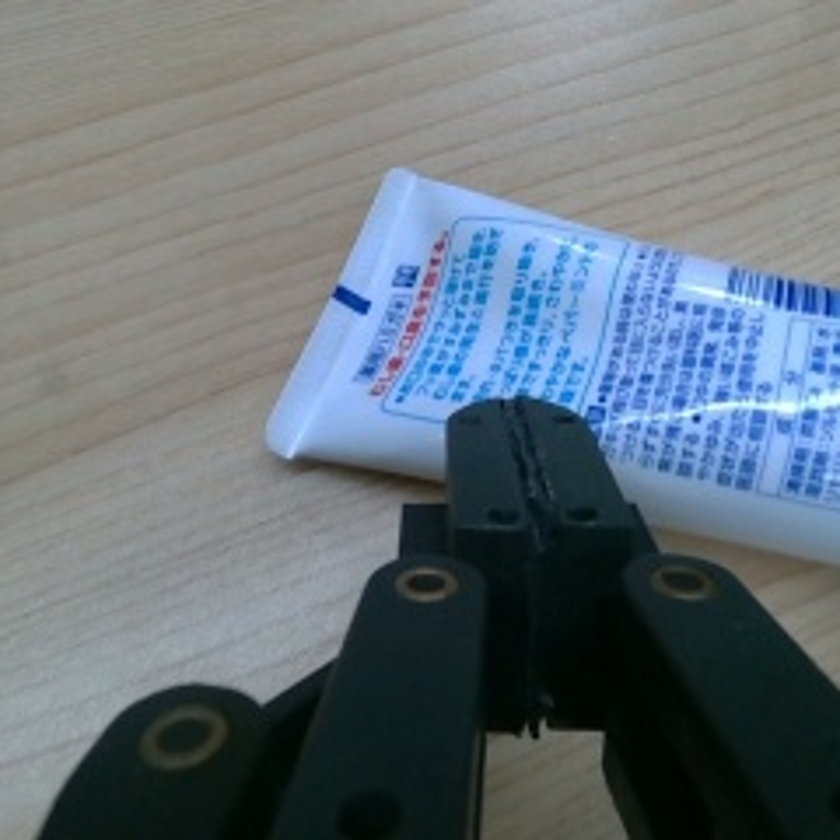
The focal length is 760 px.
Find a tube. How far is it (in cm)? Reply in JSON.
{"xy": [775, 404], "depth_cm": 11.9}
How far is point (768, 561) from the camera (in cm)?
12.7
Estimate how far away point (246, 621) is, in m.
0.122
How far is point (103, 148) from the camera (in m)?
0.162
